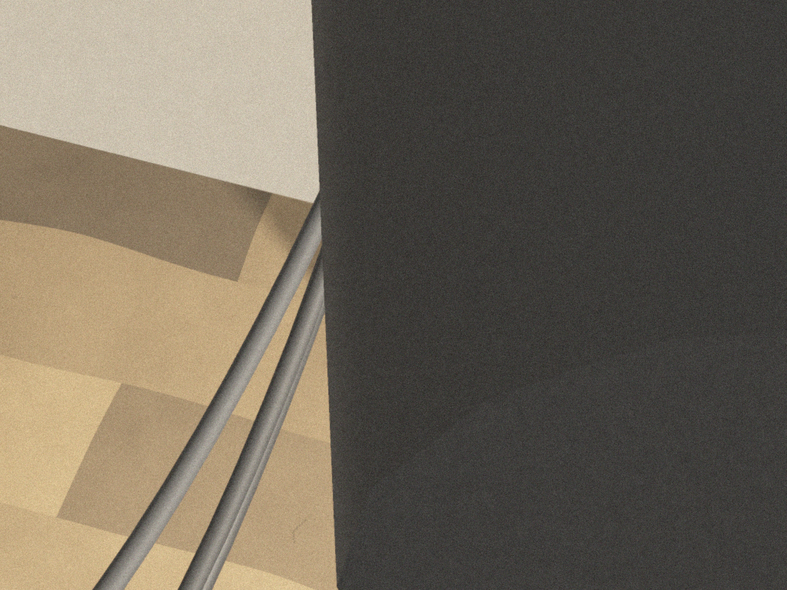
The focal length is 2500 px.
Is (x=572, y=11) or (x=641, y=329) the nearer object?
(x=641, y=329)

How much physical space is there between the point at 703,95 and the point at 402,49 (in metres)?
0.04

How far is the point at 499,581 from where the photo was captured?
0.918ft

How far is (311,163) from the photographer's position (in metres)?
1.99

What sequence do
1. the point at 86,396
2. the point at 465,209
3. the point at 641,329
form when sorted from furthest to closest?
1. the point at 86,396
2. the point at 465,209
3. the point at 641,329

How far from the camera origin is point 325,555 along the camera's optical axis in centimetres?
87.7

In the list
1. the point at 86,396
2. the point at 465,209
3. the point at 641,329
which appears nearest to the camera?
the point at 641,329

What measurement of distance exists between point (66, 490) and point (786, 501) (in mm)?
647

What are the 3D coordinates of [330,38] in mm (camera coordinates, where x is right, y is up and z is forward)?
(-8, 32, 315)

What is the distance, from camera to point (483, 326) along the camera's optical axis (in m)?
0.26

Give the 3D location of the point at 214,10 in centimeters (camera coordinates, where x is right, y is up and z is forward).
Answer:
(-15.0, 23.8, 208.9)

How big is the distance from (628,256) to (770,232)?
15 mm

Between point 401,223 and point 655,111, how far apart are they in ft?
0.11

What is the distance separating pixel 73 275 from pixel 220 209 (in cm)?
6.4

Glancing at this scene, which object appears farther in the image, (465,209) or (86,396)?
(86,396)

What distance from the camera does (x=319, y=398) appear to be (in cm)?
91.8

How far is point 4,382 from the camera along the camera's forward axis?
925mm

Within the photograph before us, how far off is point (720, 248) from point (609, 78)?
26 mm

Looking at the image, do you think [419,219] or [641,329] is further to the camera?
[419,219]

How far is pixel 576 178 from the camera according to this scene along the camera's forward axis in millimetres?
262

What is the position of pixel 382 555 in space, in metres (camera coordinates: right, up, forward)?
(-0.001, -0.029, 0.274)

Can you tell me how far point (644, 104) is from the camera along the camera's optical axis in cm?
26.4

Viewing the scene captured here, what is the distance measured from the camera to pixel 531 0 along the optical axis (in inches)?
11.00
